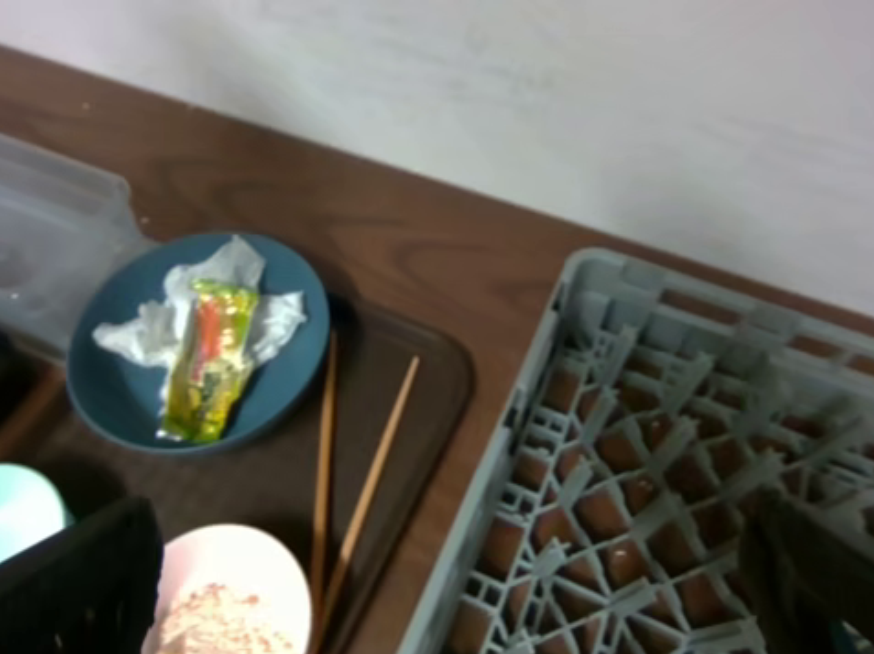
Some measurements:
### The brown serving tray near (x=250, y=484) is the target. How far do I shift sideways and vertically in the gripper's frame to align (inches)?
Shift 5.8 inches to the left and 8.8 inches down.

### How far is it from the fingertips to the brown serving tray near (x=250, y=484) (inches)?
Estimated at 15.4 inches.

